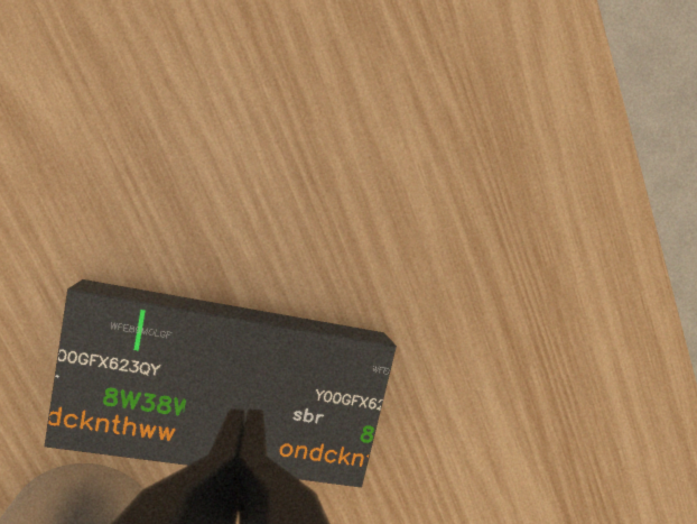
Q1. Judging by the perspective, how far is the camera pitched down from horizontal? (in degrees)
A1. 75 degrees

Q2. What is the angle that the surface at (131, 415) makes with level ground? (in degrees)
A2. 0 degrees

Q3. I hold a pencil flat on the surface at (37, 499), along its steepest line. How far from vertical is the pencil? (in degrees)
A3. 1 degree

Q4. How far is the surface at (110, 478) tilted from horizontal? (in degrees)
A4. 89 degrees

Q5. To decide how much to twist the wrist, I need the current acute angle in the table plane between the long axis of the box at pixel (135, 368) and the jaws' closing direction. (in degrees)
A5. 10 degrees

